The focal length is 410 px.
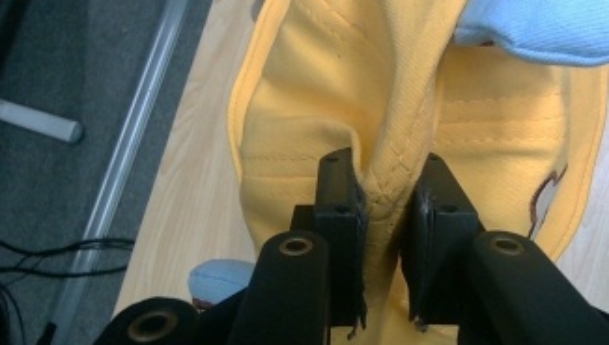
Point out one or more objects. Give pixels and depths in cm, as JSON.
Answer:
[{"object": "yellow cap", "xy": [318, 86], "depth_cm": 12.4}]

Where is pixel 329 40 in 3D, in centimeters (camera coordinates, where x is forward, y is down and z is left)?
(11.5, -3.8, -0.7)

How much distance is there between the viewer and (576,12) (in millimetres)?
71

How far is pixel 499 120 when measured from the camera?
10.9cm

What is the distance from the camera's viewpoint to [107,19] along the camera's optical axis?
4.894 feet

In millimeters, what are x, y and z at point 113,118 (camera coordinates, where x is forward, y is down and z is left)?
(1393, -180, 631)

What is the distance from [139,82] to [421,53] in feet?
4.754

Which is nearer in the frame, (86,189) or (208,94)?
(208,94)

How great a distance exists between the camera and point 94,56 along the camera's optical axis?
4.847 feet

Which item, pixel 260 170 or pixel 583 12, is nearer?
pixel 583 12

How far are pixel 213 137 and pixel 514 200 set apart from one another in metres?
0.438

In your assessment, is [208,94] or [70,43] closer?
[208,94]

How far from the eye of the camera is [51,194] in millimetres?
1420

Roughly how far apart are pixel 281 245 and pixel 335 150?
0.171ft

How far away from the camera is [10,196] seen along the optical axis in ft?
4.868

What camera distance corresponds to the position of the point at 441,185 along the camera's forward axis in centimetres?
8.8

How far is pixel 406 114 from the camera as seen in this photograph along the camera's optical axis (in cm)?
8.3

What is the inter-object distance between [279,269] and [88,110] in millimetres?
1565
